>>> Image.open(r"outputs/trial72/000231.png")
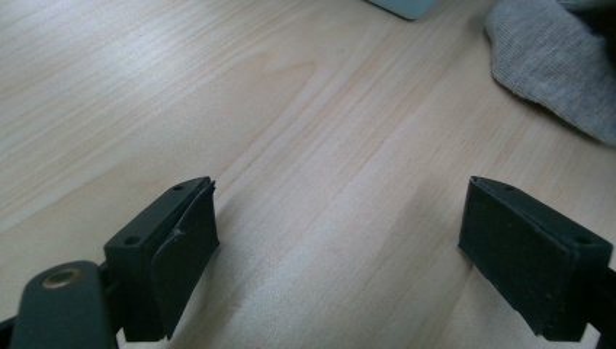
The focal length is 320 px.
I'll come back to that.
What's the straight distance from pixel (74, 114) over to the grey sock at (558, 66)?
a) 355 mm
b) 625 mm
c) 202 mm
c) 202 mm
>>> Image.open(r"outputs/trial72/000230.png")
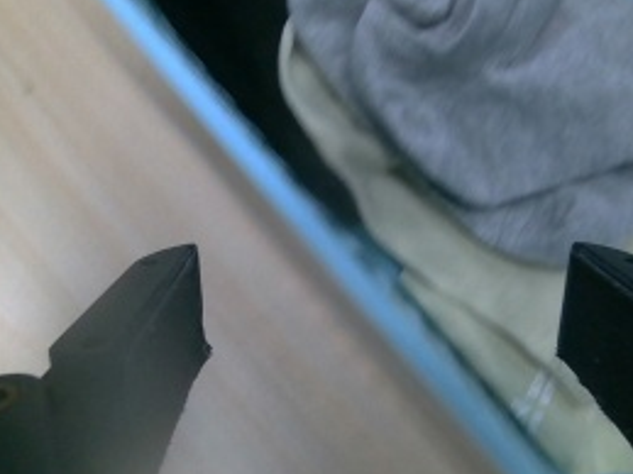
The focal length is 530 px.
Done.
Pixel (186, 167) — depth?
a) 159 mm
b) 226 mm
b) 226 mm
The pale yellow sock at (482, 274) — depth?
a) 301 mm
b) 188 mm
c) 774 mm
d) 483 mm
b) 188 mm
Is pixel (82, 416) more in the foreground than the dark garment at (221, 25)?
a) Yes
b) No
a) Yes
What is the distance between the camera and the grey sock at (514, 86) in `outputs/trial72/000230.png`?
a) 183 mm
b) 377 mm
a) 183 mm
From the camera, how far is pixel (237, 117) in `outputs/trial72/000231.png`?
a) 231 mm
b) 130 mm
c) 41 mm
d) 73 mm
b) 130 mm
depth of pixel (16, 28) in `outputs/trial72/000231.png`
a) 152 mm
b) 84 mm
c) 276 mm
a) 152 mm
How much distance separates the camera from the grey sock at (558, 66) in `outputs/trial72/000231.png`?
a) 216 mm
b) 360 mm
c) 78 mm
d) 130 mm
d) 130 mm
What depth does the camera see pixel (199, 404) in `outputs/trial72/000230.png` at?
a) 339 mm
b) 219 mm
b) 219 mm
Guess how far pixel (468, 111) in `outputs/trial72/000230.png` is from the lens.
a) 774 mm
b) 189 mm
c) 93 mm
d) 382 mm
b) 189 mm
